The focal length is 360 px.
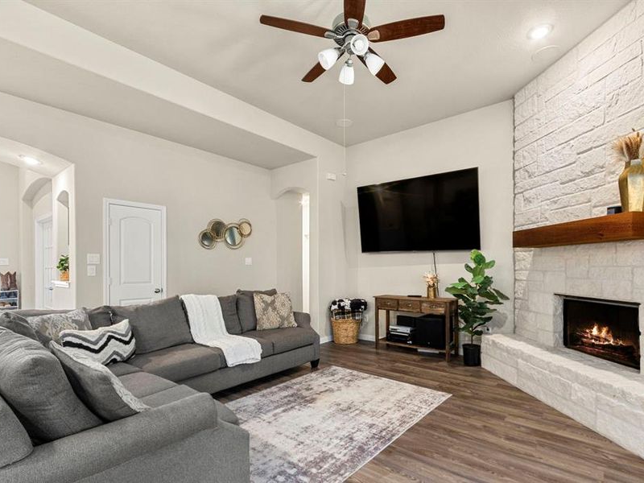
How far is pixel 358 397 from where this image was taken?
321cm

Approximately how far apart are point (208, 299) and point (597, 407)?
135 inches

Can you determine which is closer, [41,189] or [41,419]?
[41,419]

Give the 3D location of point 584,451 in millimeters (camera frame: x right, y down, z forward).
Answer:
(1681, 1339, 2235)

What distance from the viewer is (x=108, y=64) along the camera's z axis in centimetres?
318

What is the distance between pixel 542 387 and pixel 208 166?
482cm

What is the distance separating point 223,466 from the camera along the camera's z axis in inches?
63.1

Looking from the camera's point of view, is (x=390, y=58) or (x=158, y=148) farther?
(x=158, y=148)

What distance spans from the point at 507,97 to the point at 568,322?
261 centimetres

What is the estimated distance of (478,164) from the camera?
14.8 feet

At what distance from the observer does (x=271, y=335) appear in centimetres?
380

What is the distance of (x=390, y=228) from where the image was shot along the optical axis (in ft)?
17.0

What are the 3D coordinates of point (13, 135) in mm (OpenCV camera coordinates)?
(-3037, -1045, 3707)

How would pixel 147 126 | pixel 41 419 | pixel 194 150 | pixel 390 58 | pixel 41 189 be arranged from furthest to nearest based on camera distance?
1. pixel 41 189
2. pixel 194 150
3. pixel 147 126
4. pixel 390 58
5. pixel 41 419

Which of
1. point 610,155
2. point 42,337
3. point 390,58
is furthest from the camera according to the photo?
point 390,58

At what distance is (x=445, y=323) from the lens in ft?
13.9

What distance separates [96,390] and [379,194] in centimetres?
443

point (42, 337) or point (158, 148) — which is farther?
point (158, 148)

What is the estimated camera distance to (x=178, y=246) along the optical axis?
16.2 ft

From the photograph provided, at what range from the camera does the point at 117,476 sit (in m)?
1.29

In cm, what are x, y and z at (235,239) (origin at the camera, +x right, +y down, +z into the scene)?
(-132, -3, 561)

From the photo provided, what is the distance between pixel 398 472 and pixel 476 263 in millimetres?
2569

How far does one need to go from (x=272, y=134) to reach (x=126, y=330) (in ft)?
9.41
